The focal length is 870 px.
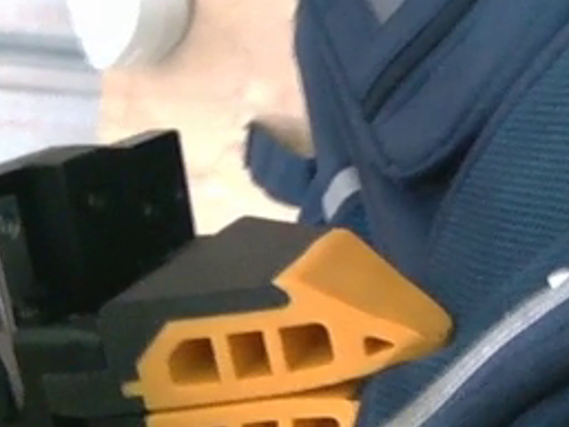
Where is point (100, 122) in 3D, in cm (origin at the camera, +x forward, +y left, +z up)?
(70.9, 14.1, 7.1)

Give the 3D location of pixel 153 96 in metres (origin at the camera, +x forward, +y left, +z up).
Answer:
(0.621, 0.088, 0.081)

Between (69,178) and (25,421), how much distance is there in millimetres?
54

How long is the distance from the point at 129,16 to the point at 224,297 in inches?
16.34

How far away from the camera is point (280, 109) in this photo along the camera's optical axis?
479 mm

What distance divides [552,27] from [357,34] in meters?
0.104

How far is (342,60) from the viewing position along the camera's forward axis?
305 mm

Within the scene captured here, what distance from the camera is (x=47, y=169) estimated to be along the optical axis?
0.203 meters

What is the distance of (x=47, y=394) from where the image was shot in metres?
0.193

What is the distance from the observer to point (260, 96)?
498 mm

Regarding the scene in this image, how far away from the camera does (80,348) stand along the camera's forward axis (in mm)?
188

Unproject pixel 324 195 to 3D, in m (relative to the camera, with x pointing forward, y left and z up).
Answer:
(0.336, -0.016, 0.007)

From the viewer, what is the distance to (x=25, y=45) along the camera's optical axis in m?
0.736

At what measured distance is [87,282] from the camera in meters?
0.207

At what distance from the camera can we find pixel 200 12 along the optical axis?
558 mm
